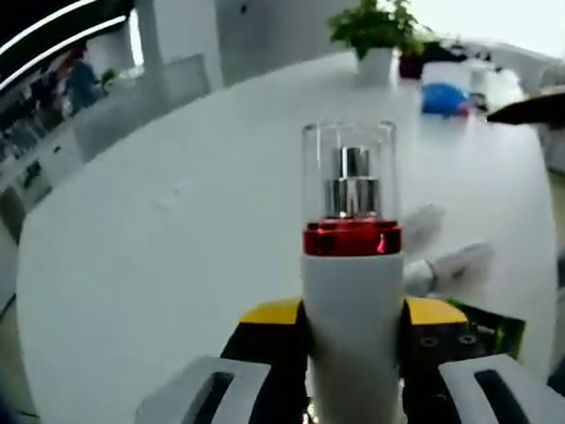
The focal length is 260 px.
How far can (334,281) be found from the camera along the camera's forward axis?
89mm

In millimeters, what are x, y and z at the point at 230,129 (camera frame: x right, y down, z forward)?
(-141, -209, 652)

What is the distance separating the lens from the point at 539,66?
0.99 meters

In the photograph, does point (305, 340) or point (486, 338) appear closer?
point (305, 340)

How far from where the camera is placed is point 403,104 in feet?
2.04

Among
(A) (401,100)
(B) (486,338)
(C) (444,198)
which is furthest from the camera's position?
(A) (401,100)

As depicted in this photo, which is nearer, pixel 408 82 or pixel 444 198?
pixel 444 198

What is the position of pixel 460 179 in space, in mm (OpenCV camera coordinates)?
(283, -48, 349)

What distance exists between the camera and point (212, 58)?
2394 mm

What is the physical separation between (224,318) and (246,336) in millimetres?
201

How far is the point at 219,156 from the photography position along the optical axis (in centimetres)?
54.1

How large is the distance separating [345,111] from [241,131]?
268 millimetres

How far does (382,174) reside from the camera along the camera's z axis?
0.300 feet

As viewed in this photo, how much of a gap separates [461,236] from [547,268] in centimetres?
13.0

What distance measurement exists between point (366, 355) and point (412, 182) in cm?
34.7

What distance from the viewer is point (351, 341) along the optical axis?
8.7cm

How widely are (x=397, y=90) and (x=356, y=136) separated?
80.1 centimetres

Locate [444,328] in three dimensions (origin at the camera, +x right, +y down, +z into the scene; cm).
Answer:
(5.1, 4.1, 7.0)

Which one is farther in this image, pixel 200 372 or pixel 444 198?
pixel 444 198

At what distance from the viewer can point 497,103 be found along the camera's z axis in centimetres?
55.6

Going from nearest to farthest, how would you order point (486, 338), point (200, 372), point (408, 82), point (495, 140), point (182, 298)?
point (200, 372) < point (486, 338) < point (182, 298) < point (495, 140) < point (408, 82)

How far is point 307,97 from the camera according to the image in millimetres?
765

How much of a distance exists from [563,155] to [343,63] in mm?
1895
